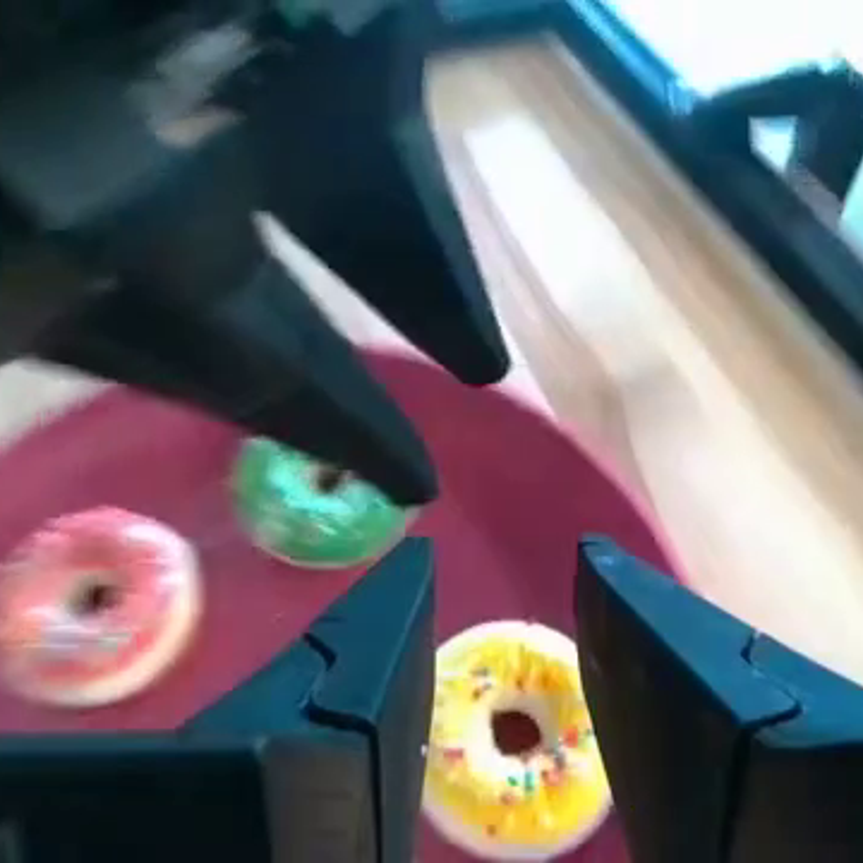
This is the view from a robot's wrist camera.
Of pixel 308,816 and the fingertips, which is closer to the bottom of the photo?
pixel 308,816
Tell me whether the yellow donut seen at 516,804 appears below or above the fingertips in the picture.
below
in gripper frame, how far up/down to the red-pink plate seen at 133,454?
2.3 centimeters down
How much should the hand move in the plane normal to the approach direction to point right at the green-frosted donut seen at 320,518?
3.9 centimeters to the left, then 3.1 centimeters down
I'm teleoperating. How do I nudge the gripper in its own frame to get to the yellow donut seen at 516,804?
0.6 centimeters to the right, then 6.8 centimeters down, then 2.3 centimeters forward
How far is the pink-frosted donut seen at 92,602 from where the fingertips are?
approx. 12.4 centimeters
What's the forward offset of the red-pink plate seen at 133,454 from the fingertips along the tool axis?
approx. 9.8 centimeters
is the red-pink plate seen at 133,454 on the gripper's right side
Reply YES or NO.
NO
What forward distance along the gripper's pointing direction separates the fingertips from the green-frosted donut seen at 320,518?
approx. 7.6 centimeters
